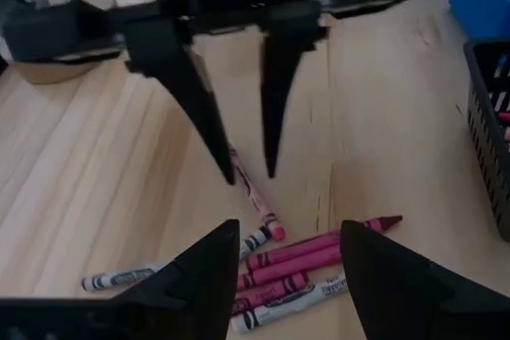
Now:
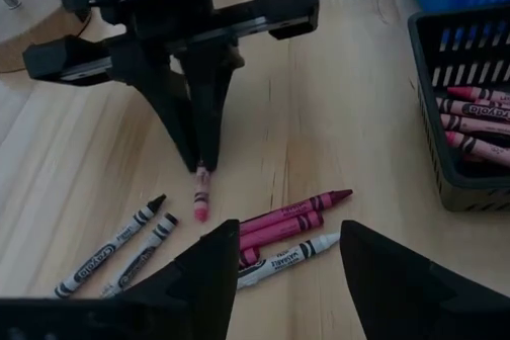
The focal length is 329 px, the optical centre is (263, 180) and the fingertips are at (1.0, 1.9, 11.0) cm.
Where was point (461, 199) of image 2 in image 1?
out of view
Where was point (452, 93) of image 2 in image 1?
[504, 119]
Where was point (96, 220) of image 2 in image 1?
[136, 237]
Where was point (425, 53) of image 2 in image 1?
[484, 78]
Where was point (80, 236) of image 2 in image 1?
[119, 252]
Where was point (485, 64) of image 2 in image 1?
out of view
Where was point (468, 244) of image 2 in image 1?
out of view
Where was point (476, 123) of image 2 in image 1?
out of view
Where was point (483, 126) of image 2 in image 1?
out of view
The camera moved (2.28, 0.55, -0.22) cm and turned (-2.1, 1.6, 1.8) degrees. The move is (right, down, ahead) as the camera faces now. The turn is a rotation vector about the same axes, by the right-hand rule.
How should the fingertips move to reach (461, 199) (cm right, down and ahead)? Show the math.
Match in image 1: out of view, so can't triangulate
Depth ≈ 15.0 cm
Right of the camera ≈ 9.2 cm
Down from the camera ≈ 0.9 cm
From the fingertips = (right, down, depth) − fingertips = (9.2, 0.9, 15.0) − (1.0, 1.9, 11.0) = (8.2, -1.0, 4.0) cm
Between the fingers? no
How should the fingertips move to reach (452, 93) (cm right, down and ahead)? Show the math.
Match in image 1: (504, 119)
Lens distortion: small
Without the rotation = (504, 119) rotated by (2.1, -1.6, -1.8) degrees = (490, 100)
Shift in x = 490 − 452 = 38 px
Pixels from centre = 490 − 263 = 227 px
Depth = (focal length × move right − pixels from centre × move ahead) / shift = (329 × 2.28 − 227 × (-0.22)) / 38 = (750.12 − (-49.94)) / 38 = 800.06 / 38 = 21.1 cm
Right of the camera ≈ 12.3 cm
Down from the camera ≈ -5.6 cm
From the fingertips = (right, down, depth) − fingertips = (12.3, -5.6, 21.1) − (1.0, 1.9, 11.0) = (11.3, -7.5, 10.1) cm
Between the fingers? no
